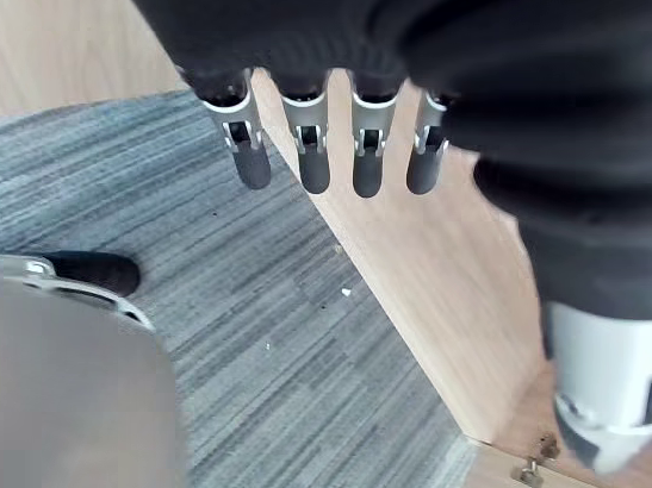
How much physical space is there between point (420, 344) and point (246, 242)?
15.09 inches

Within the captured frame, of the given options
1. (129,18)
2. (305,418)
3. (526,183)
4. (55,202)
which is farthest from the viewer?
(305,418)

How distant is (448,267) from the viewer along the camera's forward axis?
71.9 cm

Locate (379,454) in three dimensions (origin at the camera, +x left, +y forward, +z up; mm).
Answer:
(-101, 663, -393)

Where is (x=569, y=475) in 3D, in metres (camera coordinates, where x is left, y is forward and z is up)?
(-0.392, 0.545, -0.374)

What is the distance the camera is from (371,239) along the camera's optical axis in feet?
2.162

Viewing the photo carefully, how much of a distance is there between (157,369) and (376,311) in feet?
1.868

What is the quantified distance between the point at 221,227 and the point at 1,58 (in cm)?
31.6

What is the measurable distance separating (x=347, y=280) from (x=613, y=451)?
0.642 metres

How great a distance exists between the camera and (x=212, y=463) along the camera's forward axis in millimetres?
554

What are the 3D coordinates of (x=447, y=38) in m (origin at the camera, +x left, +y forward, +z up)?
(-0.017, 0.048, 0.028)

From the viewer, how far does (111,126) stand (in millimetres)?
577

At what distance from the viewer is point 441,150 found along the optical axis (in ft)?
0.426

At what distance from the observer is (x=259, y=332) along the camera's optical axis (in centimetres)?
61.3

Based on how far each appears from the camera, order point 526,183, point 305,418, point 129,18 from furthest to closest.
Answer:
point 305,418 → point 129,18 → point 526,183

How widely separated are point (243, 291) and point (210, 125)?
287 mm

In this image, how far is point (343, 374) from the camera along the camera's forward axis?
662 millimetres

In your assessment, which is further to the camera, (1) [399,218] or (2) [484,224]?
(2) [484,224]

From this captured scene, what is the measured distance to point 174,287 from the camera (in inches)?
22.61

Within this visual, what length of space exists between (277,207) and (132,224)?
0.224 meters

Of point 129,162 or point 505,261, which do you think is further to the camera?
point 505,261

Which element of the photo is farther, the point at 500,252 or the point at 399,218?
the point at 500,252

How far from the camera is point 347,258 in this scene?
0.705 m
